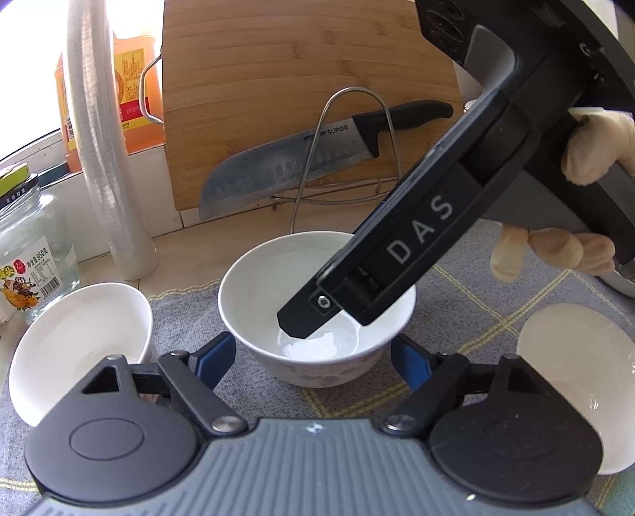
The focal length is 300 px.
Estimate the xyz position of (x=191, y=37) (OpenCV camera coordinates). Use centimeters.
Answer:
(-12.1, -22.6, 20.7)

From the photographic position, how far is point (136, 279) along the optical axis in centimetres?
25.7

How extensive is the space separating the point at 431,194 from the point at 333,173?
8.96 inches

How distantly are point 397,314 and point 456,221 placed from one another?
0.096m

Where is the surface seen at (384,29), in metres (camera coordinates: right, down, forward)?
(0.083, -0.281, 0.261)

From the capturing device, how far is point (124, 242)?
0.237 m

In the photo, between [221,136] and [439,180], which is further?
[221,136]

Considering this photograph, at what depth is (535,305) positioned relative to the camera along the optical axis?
20.5cm

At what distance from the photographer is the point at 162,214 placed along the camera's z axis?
31.7cm

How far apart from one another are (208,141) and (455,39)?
21.7 centimetres

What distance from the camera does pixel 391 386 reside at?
0.532 feet

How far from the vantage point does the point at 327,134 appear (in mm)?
262

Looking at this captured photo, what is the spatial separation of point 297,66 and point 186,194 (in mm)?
167

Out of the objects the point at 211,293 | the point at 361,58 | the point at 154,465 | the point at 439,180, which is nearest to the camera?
the point at 154,465

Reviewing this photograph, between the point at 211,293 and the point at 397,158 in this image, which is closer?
the point at 211,293

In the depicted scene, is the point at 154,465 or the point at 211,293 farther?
the point at 211,293

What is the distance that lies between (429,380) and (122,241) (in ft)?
0.893

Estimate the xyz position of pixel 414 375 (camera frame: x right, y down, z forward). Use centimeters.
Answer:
(4.3, 4.7, 11.6)

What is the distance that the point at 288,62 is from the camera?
243mm

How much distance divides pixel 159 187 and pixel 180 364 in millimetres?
275

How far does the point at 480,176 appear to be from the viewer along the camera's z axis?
0.064 metres

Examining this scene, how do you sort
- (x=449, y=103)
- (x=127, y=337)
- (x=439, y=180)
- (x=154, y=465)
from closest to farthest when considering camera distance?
(x=154, y=465) → (x=439, y=180) → (x=127, y=337) → (x=449, y=103)

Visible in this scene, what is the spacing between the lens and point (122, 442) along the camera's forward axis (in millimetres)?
43
